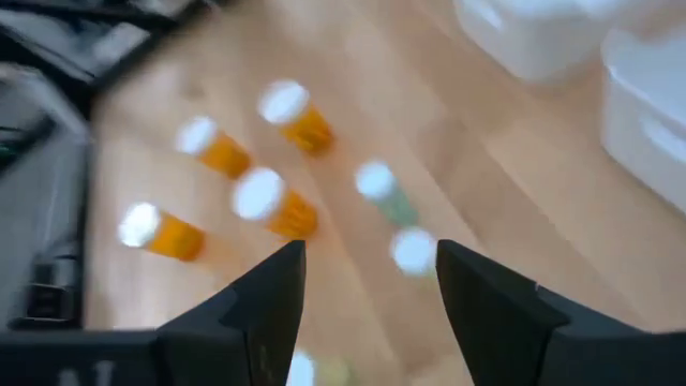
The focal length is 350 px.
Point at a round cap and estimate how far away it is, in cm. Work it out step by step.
Location: (261, 188)
Endpoints: (238, 214), (278, 174)
Size in pixels = √((278 − 238)² + (214 − 174)²) = 57 px
True size ≈ 4.6 cm
Depth = focal length × true size ÷ size in pixels = 350 × 4.6 ÷ 57 = 28.2 cm
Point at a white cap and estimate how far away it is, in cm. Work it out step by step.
Location: (139, 225)
Endpoints: (129, 245), (150, 204)
Size in pixels = √((150 − 129)² + (245 − 204)²) = 46 px
True size ≈ 4.4 cm
Depth = focal length × true size ÷ size in pixels = 350 × 4.4 ÷ 46 = 33.5 cm
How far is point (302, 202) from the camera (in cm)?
32.3
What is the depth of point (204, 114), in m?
0.504
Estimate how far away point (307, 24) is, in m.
0.488
